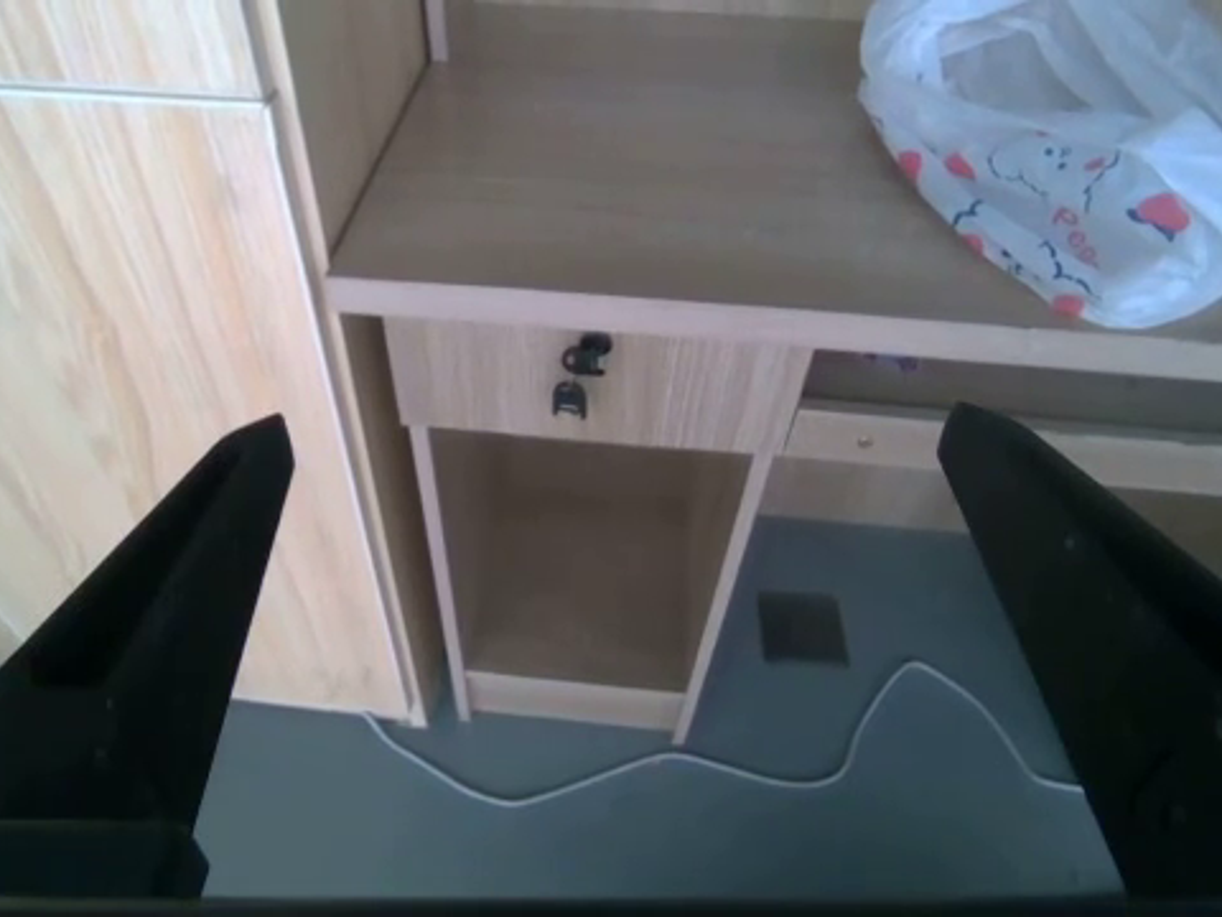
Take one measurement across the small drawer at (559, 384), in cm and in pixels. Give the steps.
Physical size ≈ 29.2 cm
Endpoints: (394, 373), (796, 401)
Size in the image = √((796 − 394)² + (401 − 373)²) = 403 px
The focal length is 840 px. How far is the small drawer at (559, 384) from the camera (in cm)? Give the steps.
Distance = focal length × physical size ÷ size in the image = 840 × 29.2 ÷ 403 = 60.9 cm
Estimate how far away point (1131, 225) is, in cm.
49.3
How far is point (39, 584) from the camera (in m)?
0.867
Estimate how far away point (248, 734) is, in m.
1.073
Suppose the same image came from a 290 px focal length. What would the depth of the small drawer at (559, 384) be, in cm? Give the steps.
Distance = focal length × physical size ÷ size in the image = 290 × 29.2 ÷ 403 = 21.0 cm
